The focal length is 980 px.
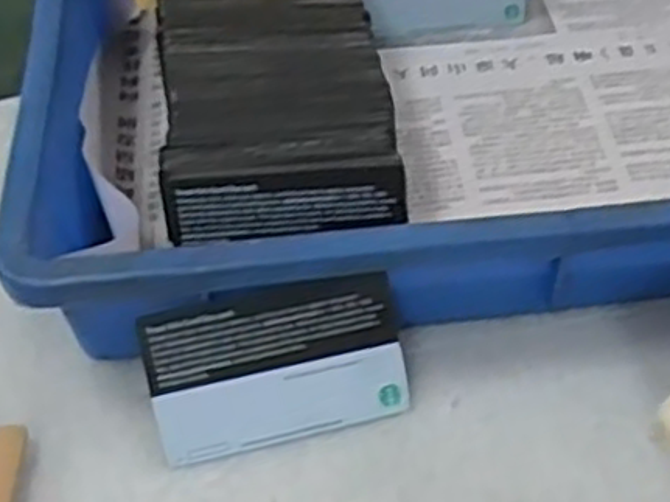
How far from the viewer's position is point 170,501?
334 mm

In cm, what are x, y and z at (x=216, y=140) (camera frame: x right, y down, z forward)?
(-4.2, -4.0, 36.9)

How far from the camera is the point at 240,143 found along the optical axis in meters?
0.37

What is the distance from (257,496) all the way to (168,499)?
1.15 inches

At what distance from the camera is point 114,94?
461mm

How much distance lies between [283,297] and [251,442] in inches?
2.05

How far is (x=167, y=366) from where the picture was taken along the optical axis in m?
0.34

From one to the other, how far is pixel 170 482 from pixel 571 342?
0.15 m

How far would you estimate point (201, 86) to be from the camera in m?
0.39

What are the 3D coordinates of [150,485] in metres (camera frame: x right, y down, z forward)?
(-0.061, 0.079, 0.337)

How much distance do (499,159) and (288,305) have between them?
5.41 inches

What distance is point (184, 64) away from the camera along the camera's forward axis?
0.40 m

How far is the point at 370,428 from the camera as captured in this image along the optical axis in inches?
13.66

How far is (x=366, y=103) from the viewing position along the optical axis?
1.236ft

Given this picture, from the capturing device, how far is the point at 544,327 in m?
0.37

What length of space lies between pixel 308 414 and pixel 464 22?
0.23 m

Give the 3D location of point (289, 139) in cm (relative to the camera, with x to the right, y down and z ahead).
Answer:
(-1.5, -4.1, 37.0)
